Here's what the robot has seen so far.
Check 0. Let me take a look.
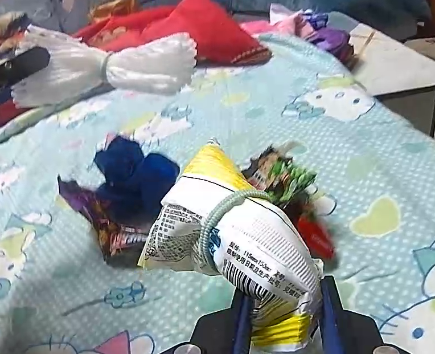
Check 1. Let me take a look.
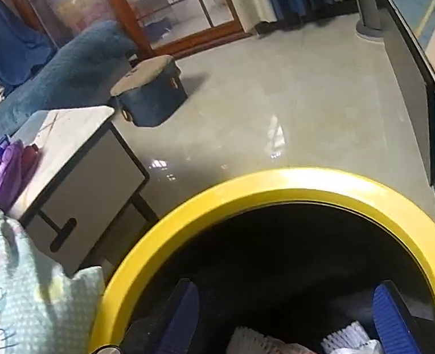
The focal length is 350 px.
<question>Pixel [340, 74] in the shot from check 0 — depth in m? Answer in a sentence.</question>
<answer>That's 0.41m.</answer>
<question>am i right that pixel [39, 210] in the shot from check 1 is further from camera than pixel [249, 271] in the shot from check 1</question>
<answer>yes</answer>
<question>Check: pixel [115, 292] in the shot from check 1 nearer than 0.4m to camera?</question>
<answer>yes</answer>
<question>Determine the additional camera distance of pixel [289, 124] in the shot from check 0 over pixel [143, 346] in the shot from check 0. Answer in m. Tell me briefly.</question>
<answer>Something like 0.16m.</answer>
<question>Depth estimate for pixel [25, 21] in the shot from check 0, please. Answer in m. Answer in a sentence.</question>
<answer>I'd say 1.89m.</answer>
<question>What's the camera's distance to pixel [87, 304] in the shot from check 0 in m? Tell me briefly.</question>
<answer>Around 0.22m.</answer>
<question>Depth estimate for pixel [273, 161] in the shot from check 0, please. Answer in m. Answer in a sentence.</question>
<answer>I'd say 0.25m.</answer>
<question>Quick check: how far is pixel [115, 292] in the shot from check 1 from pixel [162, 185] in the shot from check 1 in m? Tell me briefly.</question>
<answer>Approximately 1.02m.</answer>
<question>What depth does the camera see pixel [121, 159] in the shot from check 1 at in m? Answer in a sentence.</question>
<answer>It's 0.96m away.</answer>
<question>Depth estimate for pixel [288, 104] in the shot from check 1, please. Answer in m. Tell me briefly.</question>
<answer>1.31m from the camera.</answer>
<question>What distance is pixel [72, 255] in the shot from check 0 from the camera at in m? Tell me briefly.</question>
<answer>Depth: 0.27m.</answer>
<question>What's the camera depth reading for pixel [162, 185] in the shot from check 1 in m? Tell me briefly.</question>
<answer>Roughly 1.28m.</answer>
